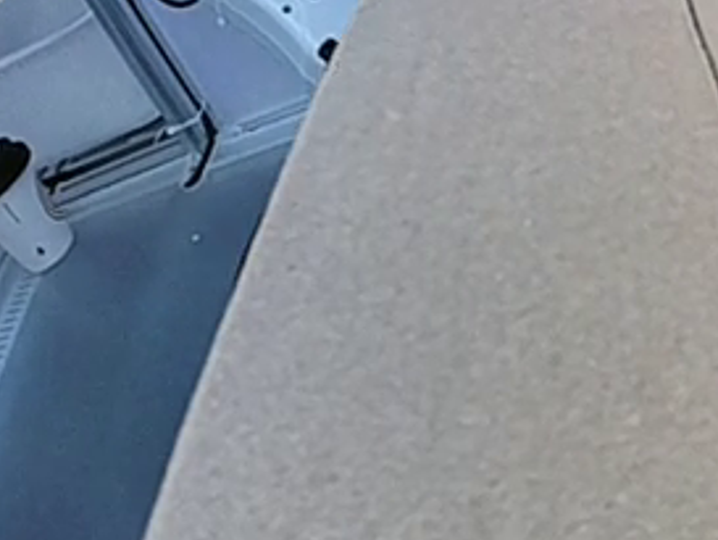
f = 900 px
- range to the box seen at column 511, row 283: 3 in
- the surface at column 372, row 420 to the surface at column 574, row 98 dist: 2 in
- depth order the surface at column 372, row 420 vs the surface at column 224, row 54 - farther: the surface at column 224, row 54
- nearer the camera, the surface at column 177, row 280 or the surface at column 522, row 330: the surface at column 522, row 330
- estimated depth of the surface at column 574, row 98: 4 in
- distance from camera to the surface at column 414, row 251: 3 in
